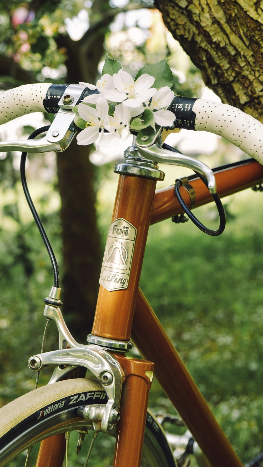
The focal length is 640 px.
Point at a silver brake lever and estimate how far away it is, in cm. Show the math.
Location: (177, 160)
Endpoints: (136, 143), (215, 178)
Size in pixels = sqrt((215 - 136)^2 + (178 - 143)^2) = 86 px
Real size: about 7.2 cm
Depth = focal length * real size / size in pixels = 640 * 7.2 / 86 = 53.6 cm
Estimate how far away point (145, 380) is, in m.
0.580
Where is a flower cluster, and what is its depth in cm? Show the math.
Location: (124, 104)
Endpoints: (77, 136), (171, 79)
Size in pixels = sqrt((171 - 77)^2 + (136 - 79)^2) = 110 px
Real size: about 9.3 cm
Depth = focal length * real size / size in pixels = 640 * 9.3 / 110 = 54.1 cm
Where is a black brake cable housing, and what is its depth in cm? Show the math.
Location: (188, 210)
Endpoints: (162, 145), (220, 234)
Size in pixels = sqrt((220 - 162)^2 + (234 - 145)^2) = 106 px
Real size: about 9.7 cm
Depth = focal length * real size / size in pixels = 640 * 9.7 / 106 = 58.6 cm
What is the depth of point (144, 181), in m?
0.591
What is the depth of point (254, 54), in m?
0.675
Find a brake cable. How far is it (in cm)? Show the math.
Location: (34, 209)
Endpoints: (30, 135), (54, 286)
Size in pixels = sqrt((54 - 30)^2 + (286 - 135)^2) = 153 px
Real size: about 15.1 cm
Depth = focal length * real size / size in pixels = 640 * 15.1 / 153 = 63.2 cm
